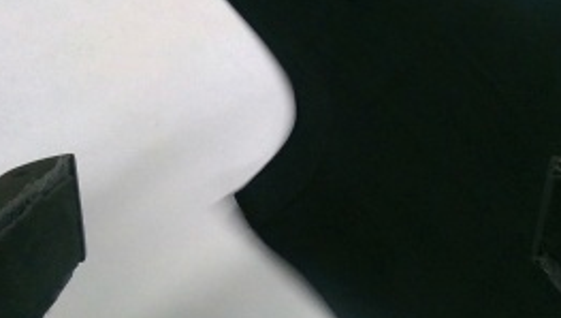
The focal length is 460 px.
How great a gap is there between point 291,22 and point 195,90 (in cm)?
7.8

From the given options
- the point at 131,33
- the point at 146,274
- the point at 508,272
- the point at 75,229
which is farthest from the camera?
the point at 131,33

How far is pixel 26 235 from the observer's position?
70mm

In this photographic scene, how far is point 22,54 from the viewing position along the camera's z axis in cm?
22.9

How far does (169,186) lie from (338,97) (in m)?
0.102

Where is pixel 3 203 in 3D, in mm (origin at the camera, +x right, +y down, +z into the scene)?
(-41, 7, 68)

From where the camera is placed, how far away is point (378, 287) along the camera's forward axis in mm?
197

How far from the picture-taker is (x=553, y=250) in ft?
0.285

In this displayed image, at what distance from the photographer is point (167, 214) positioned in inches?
7.81

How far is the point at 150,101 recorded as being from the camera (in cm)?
22.9

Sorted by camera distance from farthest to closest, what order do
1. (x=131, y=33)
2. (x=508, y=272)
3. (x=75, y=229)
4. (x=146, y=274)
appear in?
1. (x=131, y=33)
2. (x=508, y=272)
3. (x=146, y=274)
4. (x=75, y=229)

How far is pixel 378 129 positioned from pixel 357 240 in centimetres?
6.5

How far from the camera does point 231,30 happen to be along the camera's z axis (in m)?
0.266

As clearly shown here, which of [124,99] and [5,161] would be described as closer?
[5,161]

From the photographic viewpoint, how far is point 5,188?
0.238 ft

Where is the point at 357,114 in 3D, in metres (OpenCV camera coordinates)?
(0.040, -0.024, 0.245)

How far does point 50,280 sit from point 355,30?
0.793 feet

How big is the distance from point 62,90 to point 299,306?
15.1 centimetres

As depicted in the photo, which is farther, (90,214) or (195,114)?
(195,114)

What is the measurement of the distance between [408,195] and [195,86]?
120mm

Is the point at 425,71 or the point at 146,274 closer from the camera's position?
the point at 146,274

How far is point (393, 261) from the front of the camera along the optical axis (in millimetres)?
204

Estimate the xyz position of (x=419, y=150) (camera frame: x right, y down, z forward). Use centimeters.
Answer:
(7.1, -0.5, 24.0)
